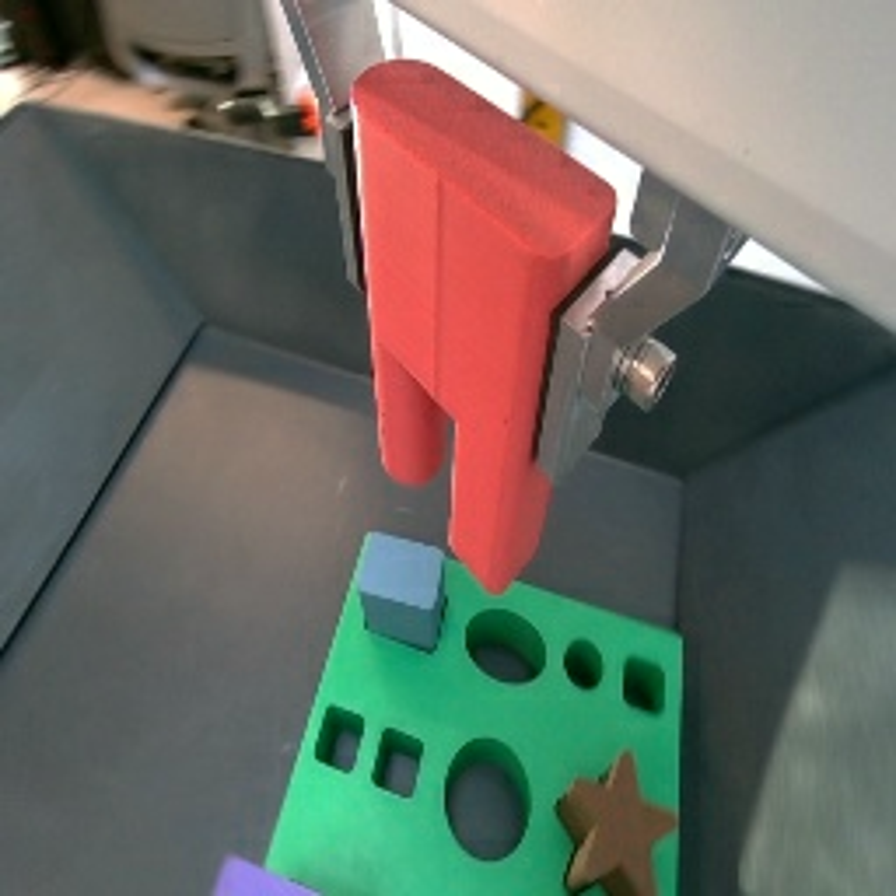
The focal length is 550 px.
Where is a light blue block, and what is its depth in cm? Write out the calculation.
Position in the image: (400, 582)
Edge pixels: (357, 582), (443, 599)
Span in pixels = √((443 − 357)² + (599 − 582)²) = 88 px
Real span ≈ 5.3 cm
Depth = focal length × real span / span in pixels = 550 × 5.3 / 88 = 33.1 cm
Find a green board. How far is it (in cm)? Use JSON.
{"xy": [603, 687], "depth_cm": 35.7}
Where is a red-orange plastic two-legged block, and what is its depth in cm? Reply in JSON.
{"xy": [477, 229], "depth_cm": 10.9}
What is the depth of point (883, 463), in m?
0.353
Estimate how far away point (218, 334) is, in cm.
57.0
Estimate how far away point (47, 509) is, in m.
0.452
